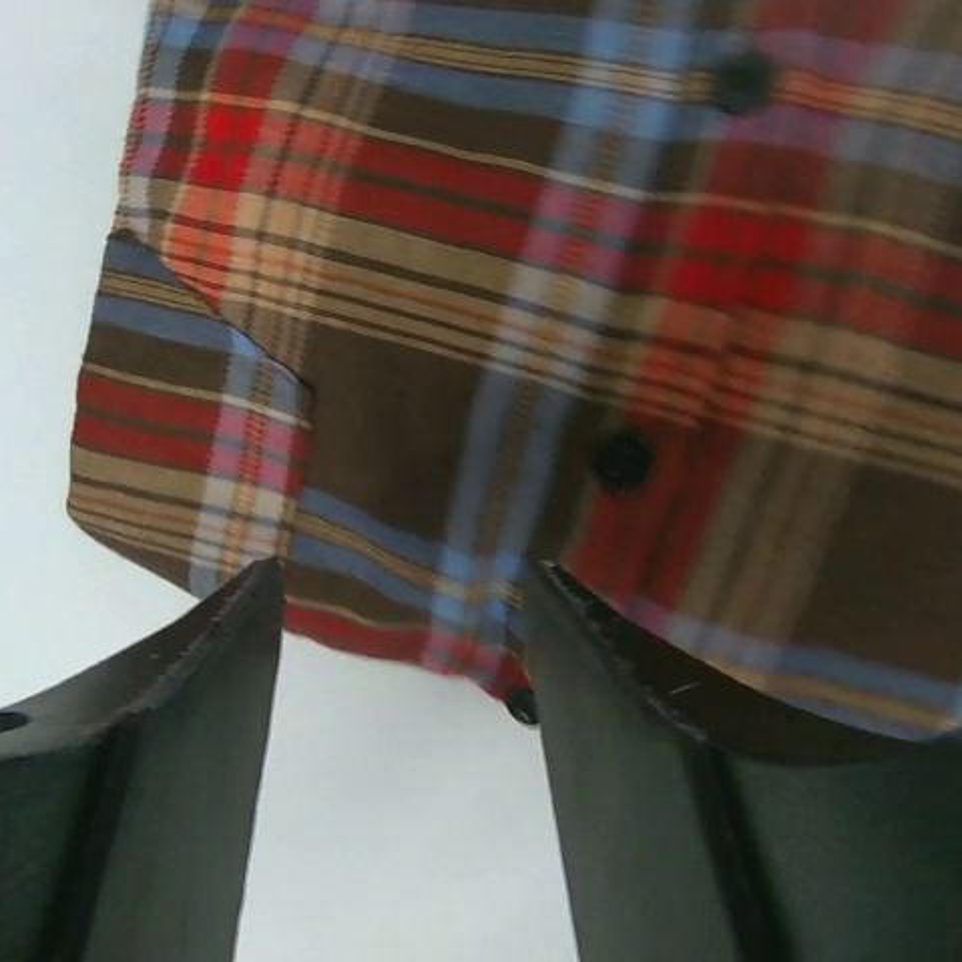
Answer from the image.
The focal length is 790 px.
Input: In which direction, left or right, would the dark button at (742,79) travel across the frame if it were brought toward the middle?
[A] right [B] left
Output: B
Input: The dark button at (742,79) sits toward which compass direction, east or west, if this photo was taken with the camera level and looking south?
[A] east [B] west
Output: B
